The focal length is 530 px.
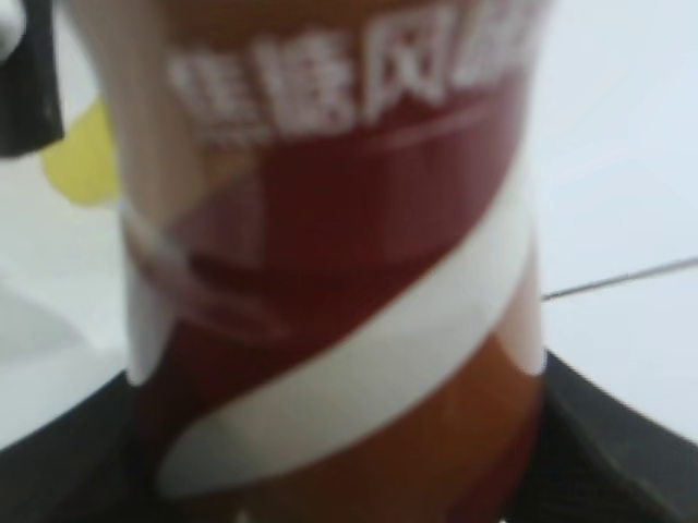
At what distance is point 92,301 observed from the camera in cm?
36.0

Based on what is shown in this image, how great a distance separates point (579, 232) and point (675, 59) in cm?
14.0

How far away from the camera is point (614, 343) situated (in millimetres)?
402

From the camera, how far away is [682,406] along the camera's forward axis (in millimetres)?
382

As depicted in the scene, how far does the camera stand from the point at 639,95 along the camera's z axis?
1.313 ft

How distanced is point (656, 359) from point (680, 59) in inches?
8.55

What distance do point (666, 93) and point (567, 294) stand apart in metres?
0.16

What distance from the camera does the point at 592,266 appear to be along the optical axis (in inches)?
16.08

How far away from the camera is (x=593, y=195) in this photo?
1.338 ft

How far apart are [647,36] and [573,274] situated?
181mm

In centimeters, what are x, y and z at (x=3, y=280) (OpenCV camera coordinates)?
(-20.8, 2.3, 32.2)

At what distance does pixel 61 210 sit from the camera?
371mm

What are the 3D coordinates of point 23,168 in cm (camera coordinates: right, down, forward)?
(-21.9, -4.9, 36.1)

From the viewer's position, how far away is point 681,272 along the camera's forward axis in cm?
39.1

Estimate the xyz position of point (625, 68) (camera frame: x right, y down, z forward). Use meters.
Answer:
(0.202, -0.128, 0.399)

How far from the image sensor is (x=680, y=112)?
396 mm

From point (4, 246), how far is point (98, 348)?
8.4 centimetres

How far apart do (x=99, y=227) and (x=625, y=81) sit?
401mm
